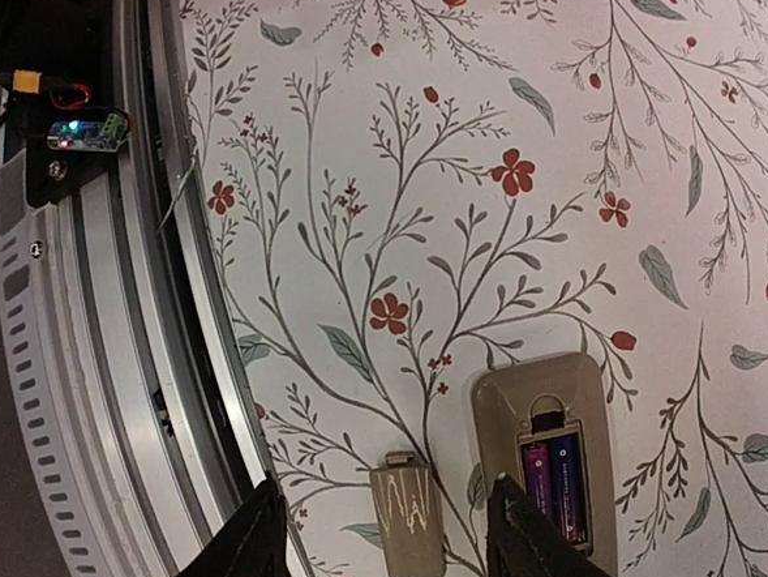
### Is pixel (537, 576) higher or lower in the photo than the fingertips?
Lower.

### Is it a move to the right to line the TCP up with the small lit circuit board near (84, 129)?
Nope.

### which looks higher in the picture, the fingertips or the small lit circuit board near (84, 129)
The small lit circuit board near (84, 129).

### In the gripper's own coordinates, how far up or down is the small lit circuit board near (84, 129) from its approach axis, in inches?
Up by 2.9 inches.

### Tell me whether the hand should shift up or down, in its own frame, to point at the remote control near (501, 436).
Down.

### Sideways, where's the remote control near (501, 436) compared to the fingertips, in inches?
Right by 1.6 inches.

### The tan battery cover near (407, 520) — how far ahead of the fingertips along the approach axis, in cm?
3.7 centimeters.

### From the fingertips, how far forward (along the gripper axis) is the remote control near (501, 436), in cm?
4.3 centimeters.

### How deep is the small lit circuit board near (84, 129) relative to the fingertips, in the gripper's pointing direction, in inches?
5.7 inches.

